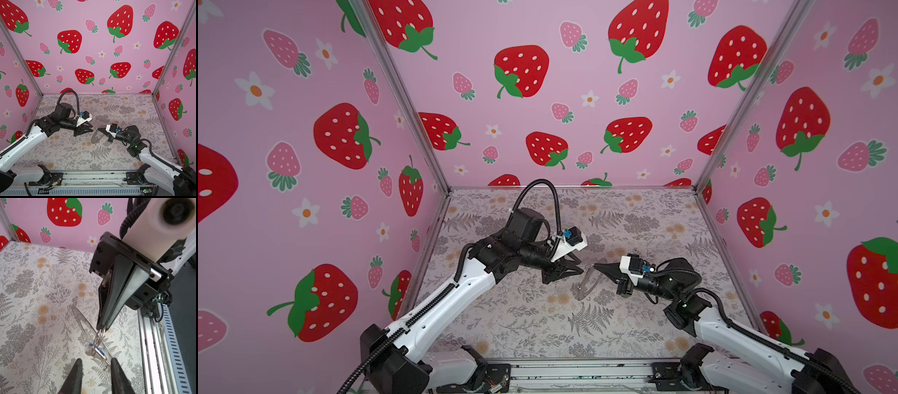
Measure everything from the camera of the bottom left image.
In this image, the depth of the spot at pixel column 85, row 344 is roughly 35.6 centimetres.
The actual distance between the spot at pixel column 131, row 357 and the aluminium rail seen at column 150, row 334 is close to 11.1 centimetres.
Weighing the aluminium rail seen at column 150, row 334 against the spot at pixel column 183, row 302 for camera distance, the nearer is the aluminium rail seen at column 150, row 334.
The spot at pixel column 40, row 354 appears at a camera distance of 33.0 centimetres.
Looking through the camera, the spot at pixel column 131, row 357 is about 34.7 centimetres away.
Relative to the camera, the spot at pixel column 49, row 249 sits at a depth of 63.0 centimetres.
